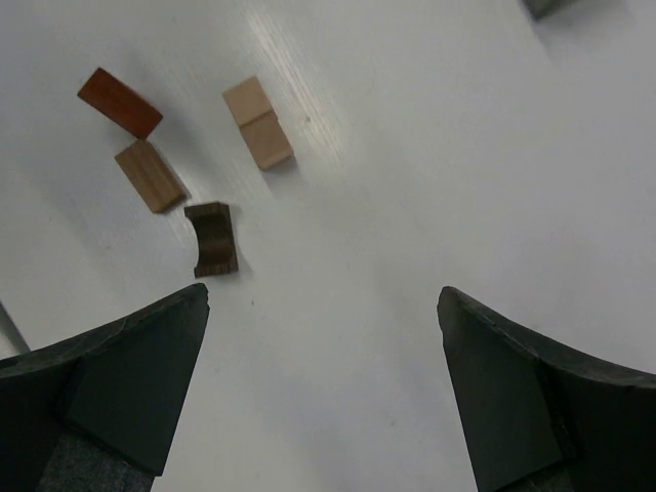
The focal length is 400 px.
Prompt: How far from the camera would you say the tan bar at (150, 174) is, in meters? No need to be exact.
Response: About 0.34 m

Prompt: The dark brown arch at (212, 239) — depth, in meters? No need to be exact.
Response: About 0.34 m

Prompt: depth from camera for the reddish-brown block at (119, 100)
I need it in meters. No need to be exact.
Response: About 0.33 m

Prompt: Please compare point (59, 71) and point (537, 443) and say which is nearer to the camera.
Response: Point (537, 443)

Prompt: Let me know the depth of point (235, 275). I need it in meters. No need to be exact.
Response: About 0.35 m

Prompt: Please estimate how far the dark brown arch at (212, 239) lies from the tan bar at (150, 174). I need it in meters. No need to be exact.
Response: About 0.08 m

